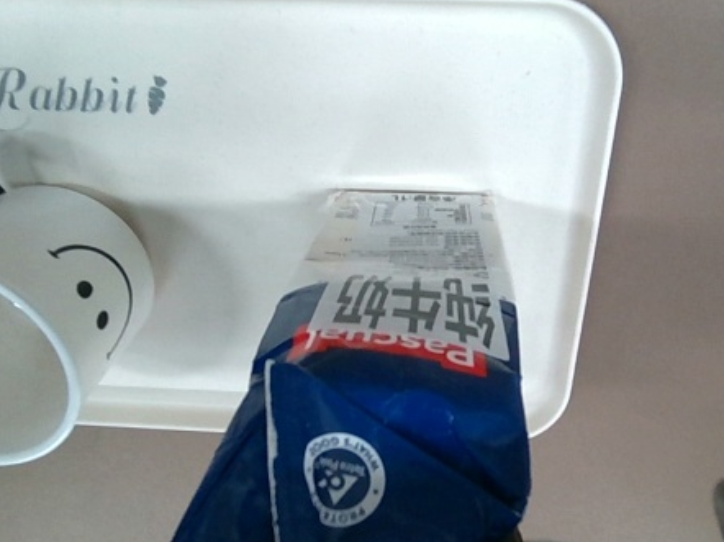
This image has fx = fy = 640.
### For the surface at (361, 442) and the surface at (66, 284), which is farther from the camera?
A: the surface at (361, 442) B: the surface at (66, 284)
B

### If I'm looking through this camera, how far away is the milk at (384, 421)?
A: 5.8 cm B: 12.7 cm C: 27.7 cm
B

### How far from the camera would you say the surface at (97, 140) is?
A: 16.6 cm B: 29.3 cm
B

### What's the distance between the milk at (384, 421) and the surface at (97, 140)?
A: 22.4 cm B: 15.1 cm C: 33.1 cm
A

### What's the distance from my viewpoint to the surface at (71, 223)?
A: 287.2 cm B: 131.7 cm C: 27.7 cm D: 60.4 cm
C

